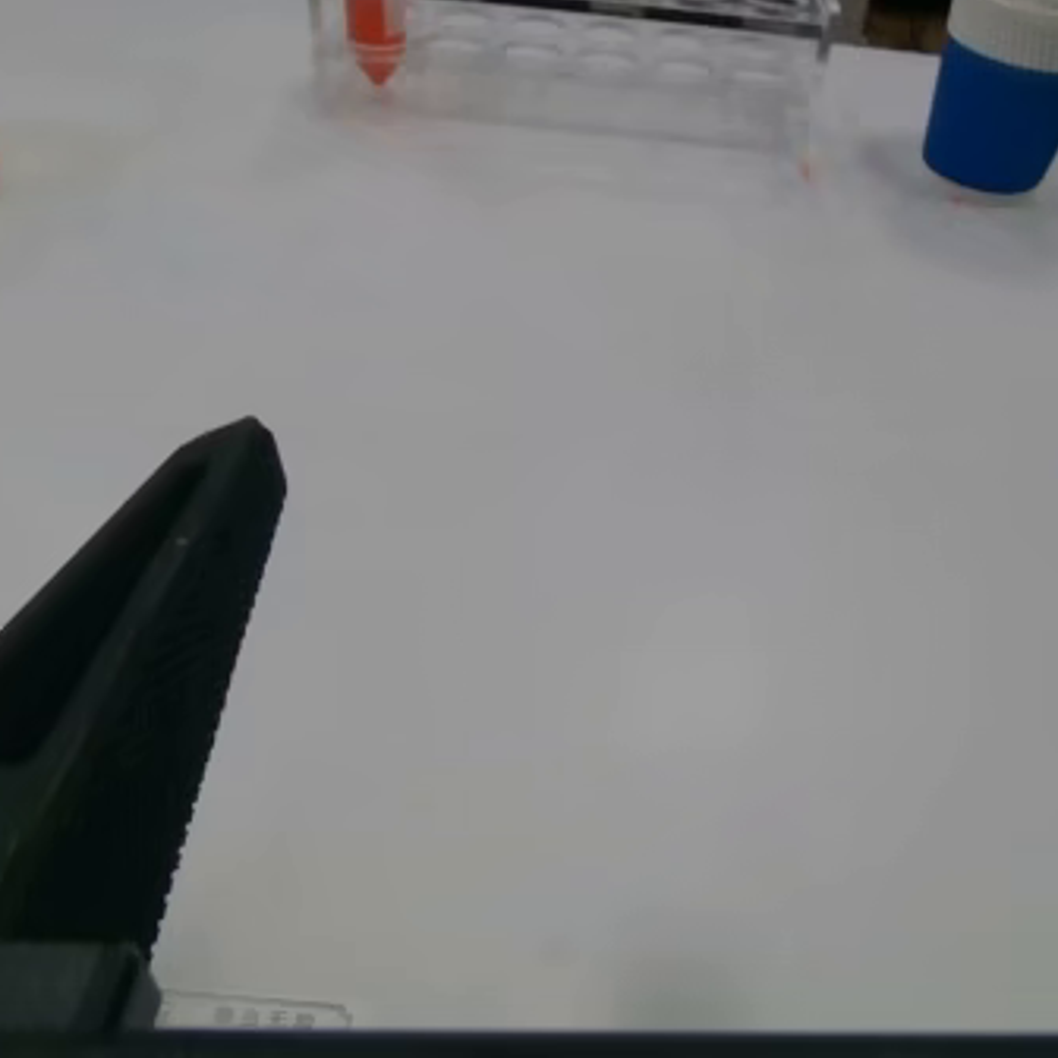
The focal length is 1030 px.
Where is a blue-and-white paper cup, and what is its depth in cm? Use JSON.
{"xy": [1031, 48], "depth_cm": 43.3}
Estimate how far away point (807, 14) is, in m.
0.47
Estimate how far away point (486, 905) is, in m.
0.22
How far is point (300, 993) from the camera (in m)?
0.21
